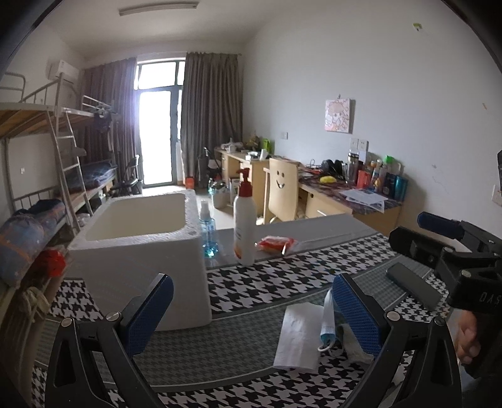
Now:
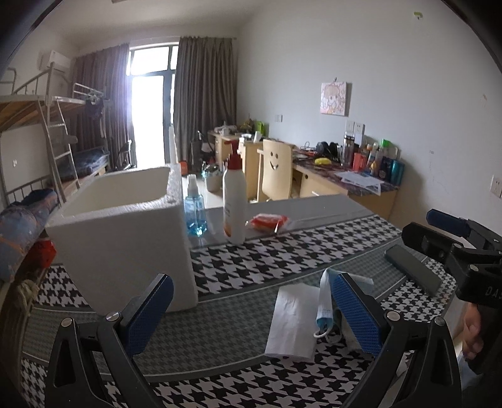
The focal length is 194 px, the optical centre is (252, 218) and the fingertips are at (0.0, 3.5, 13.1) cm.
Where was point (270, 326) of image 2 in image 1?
[278, 341]
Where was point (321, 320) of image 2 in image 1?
[324, 336]
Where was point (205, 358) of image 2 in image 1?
[219, 370]
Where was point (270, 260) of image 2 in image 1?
[278, 281]
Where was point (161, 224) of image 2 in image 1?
[183, 253]
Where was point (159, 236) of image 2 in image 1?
[180, 263]
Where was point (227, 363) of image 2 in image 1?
[239, 375]
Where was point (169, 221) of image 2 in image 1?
[191, 250]
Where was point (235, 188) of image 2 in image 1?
[246, 214]
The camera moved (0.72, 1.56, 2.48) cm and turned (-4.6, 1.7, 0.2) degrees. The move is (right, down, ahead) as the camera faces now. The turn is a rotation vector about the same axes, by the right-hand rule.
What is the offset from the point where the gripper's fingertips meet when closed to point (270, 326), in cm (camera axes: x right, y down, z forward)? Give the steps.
Same point in image 1: (278, 341)
Lens distortion: too large to triangulate
Depth: about 23.0 cm
Right of the camera: about 2.4 cm
Down from the camera: about 14.4 cm
Offset = (right, down, depth) - fingertips = (2.4, 14.4, 23.0) - (0.0, 3.5, 13.1) = (2.4, 10.9, 9.9) cm
Would the fingertips close on that exact spot? no
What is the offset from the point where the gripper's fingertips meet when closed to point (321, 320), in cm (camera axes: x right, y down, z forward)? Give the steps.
Same point in image 1: (324, 336)
Lens distortion: too large to triangulate
Depth: about 19.7 cm
Right of the camera: about 8.2 cm
Down from the camera: about 12.2 cm
Offset = (right, down, depth) - fingertips = (8.2, 12.2, 19.7) - (0.0, 3.5, 13.1) = (8.2, 8.7, 6.6) cm
Would the fingertips close on that exact spot? no
